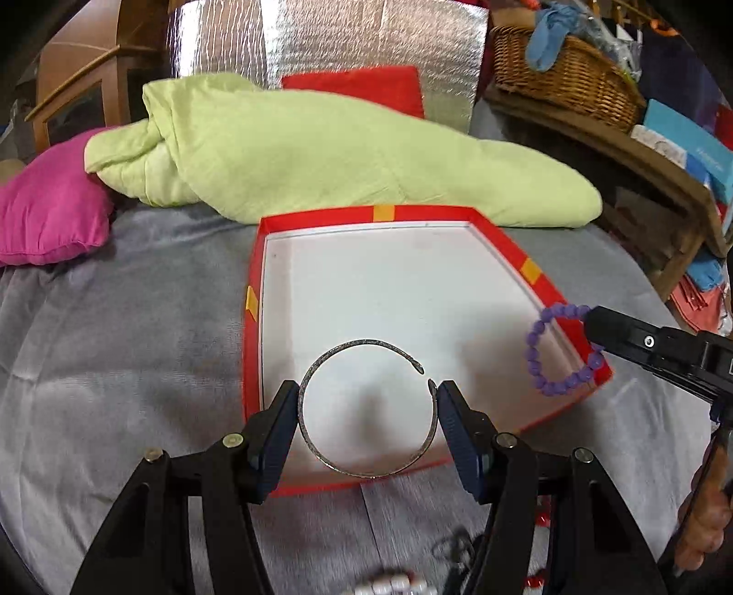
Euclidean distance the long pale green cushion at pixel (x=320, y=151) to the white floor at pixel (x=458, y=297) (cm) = 22.4
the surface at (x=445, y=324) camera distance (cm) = 22.1
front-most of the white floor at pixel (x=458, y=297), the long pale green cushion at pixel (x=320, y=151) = white floor
